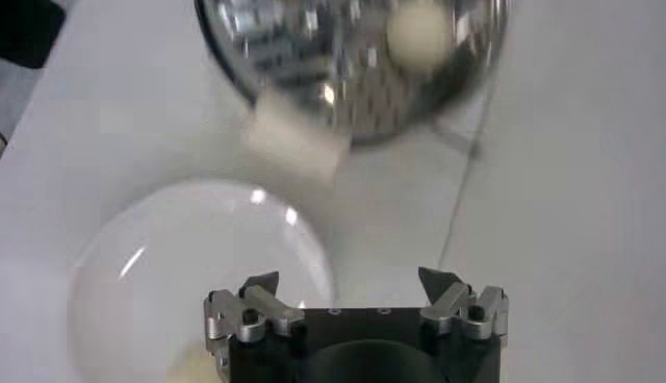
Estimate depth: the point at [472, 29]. 34.0 cm, roughly.
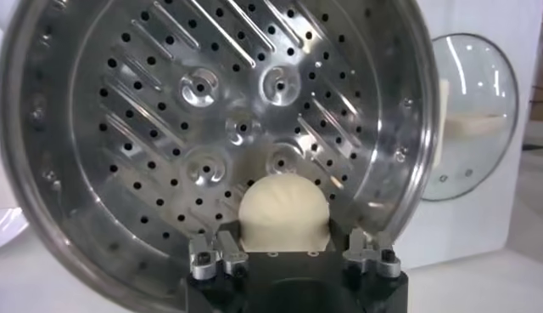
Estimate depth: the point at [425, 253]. 53.6 cm, roughly.
